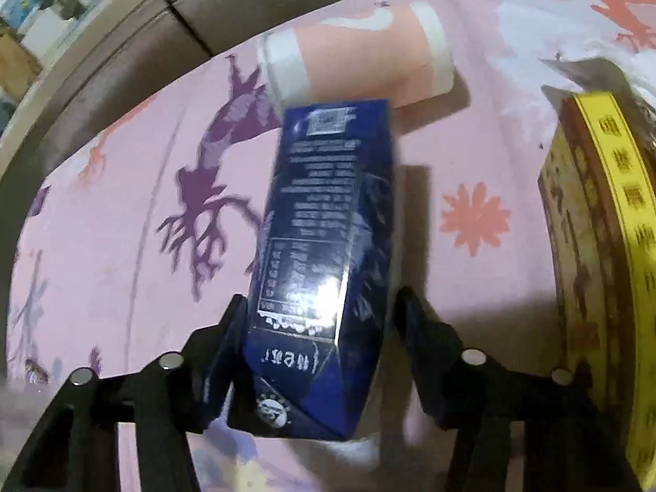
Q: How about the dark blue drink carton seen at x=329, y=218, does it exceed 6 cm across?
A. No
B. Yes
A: A. No
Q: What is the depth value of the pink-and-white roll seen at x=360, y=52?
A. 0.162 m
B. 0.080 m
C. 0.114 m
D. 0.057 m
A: C. 0.114 m
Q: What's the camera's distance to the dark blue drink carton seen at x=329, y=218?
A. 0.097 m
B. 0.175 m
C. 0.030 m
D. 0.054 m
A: A. 0.097 m
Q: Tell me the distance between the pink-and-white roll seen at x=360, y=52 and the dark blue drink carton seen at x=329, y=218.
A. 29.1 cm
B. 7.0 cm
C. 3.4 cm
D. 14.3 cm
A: B. 7.0 cm
